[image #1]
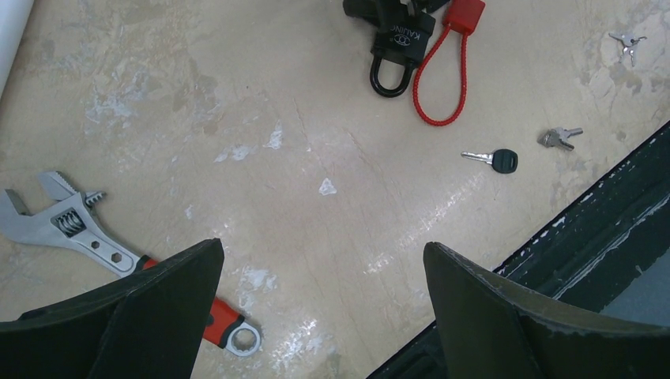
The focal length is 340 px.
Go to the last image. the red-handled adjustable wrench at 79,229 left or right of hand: left
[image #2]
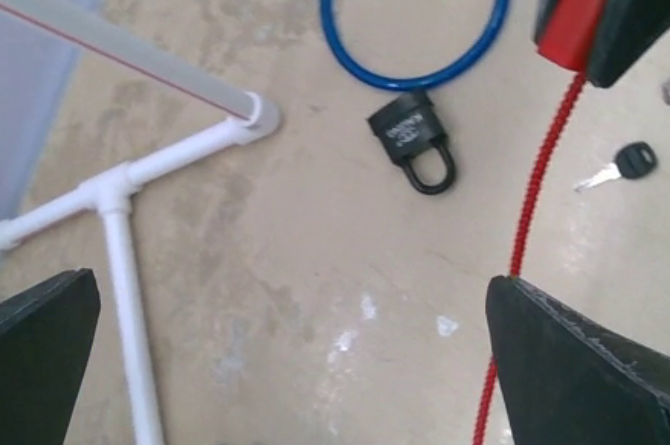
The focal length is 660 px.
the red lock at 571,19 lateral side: right
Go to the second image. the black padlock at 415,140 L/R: right
